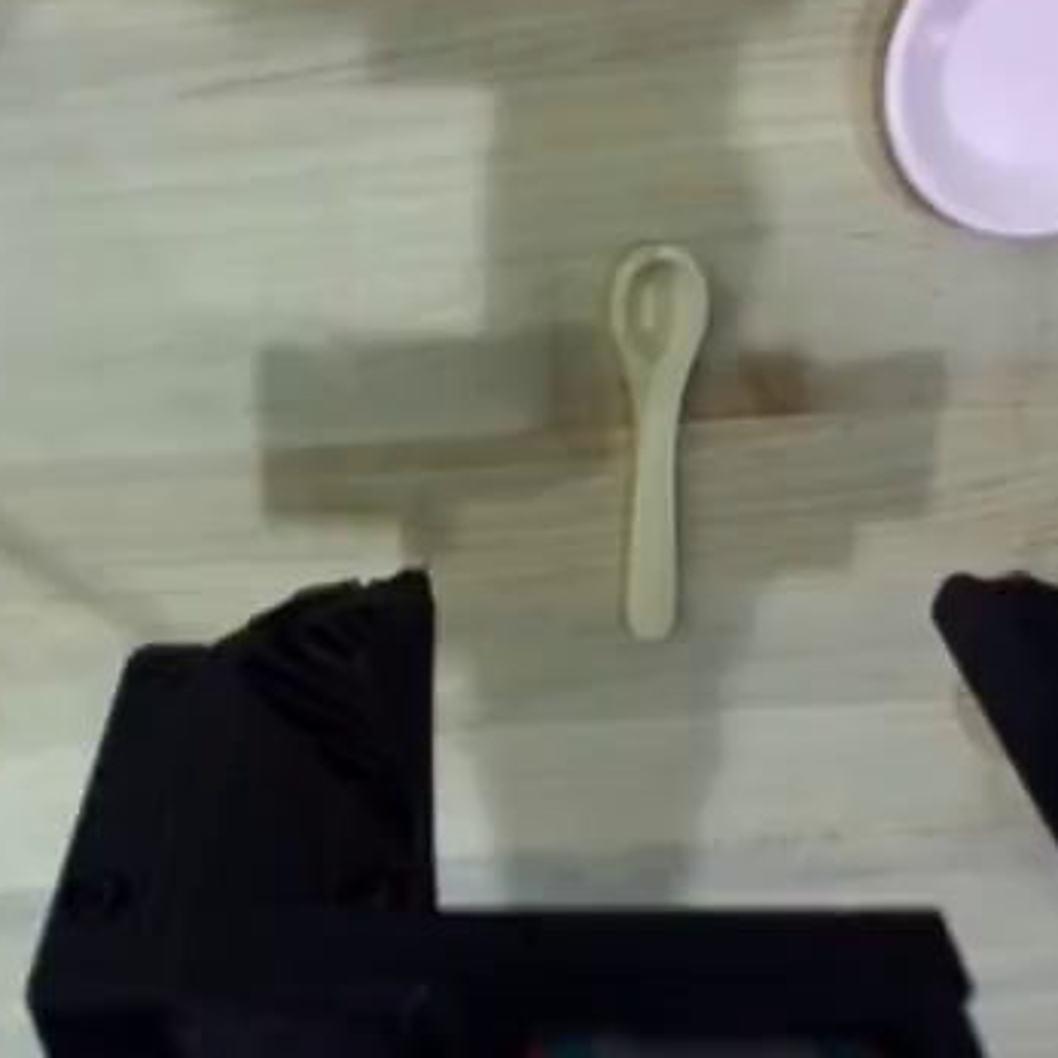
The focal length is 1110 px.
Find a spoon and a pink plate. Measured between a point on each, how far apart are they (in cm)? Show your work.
Spoon: at (654, 434), depth ~ 30.4 cm
Pink plate: at (1050, 89), depth ~ 27.7 cm
Gap in the image plane ~ 12.6 cm
Depth gap = 30.4 - 27.7 = 2.7 cm
Total distance = sqrt(gap in the image plane**2 + depth gap**2) = sqrt(12.6**2 + 2.7**2) = 12.9 cm
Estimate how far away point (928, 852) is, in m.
0.35
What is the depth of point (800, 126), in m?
0.28
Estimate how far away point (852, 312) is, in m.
0.30
